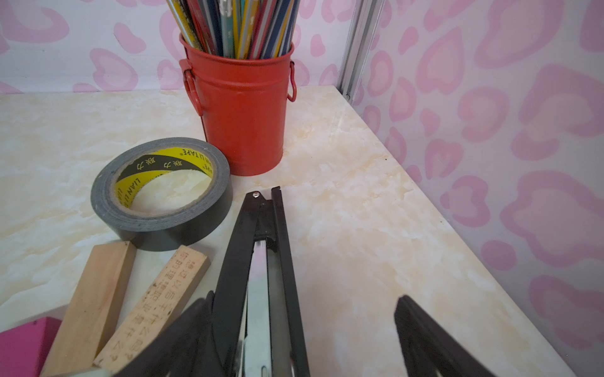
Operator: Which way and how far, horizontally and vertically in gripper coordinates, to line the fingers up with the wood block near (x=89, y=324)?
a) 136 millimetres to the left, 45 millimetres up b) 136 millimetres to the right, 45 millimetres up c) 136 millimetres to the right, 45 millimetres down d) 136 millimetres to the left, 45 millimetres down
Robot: d) 136 millimetres to the left, 45 millimetres down
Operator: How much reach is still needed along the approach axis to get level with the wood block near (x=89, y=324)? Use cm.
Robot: 2.1 centimetres
